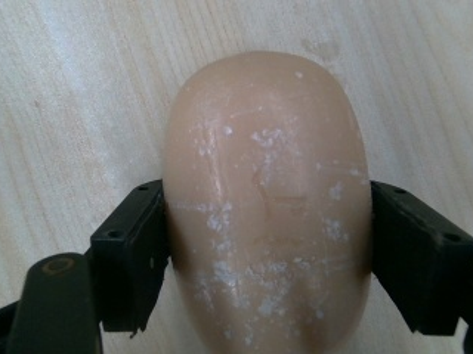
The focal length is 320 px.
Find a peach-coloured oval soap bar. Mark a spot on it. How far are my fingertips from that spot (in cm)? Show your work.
Where the fingertips would meet: pixel (259, 195), depth ≈ 11.2 cm
Peach-coloured oval soap bar: pixel (266, 183), depth ≈ 6.9 cm
Ahead = object depth - fingertip depth = 6.9 - 11.2 = -4.3 cm
Right of the fingertips ≈ -0.2 cm
Down from the fingertips ≈ -0.5 cm
Straight-line distance = √(ahead² + right² + down²) = √((-4.3)² + (-0.2)² + (-0.5)²) = 4.3 cm
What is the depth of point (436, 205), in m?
0.11
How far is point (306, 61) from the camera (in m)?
0.08
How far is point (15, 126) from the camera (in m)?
0.10
